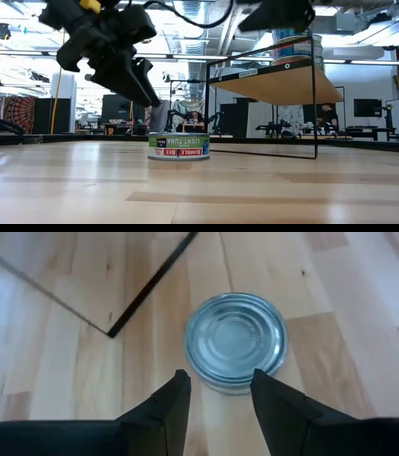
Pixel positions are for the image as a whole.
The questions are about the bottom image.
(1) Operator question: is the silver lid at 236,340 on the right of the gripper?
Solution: Yep.
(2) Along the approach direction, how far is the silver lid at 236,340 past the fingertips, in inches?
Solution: 2.3
